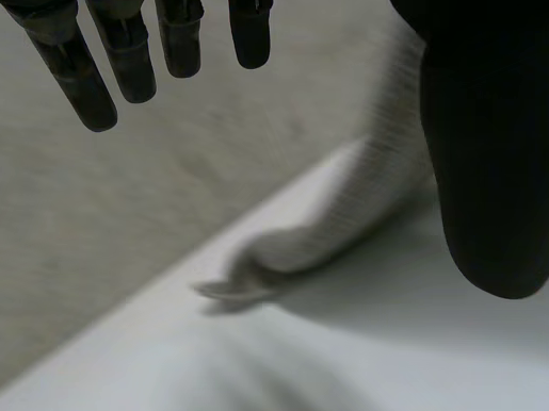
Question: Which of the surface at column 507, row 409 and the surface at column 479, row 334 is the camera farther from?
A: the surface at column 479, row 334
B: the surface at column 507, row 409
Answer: A

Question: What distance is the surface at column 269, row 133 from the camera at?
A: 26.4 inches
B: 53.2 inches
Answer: A

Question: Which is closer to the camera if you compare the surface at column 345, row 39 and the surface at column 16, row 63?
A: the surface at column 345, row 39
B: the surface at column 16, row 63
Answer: B

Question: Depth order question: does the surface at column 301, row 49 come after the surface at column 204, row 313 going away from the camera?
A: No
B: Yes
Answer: B

